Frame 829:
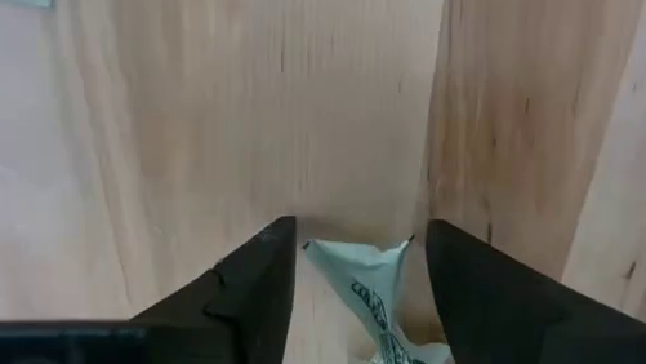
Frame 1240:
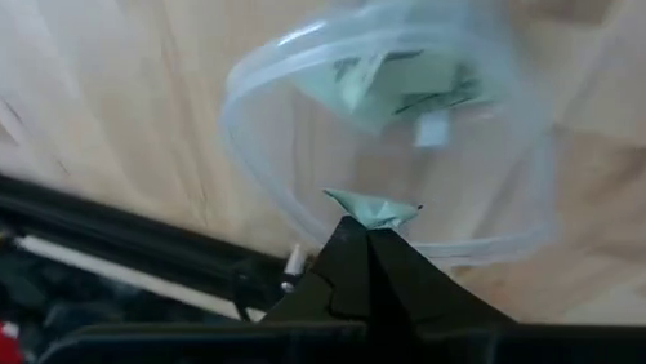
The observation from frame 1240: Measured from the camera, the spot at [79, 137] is 27 centimeters away.
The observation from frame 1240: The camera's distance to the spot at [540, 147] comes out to 17 centimeters.
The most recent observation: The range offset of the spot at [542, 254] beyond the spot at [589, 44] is 9 centimeters.
